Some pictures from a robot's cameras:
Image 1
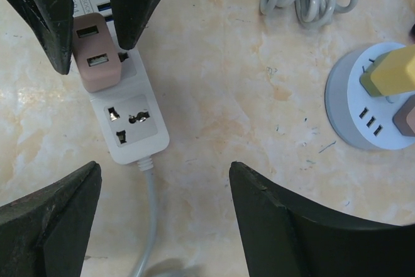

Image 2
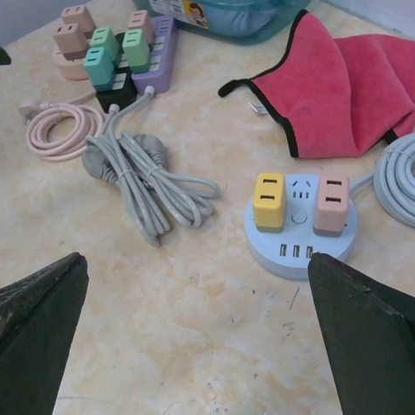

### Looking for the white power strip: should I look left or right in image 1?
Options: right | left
left

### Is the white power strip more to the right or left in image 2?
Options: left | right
right

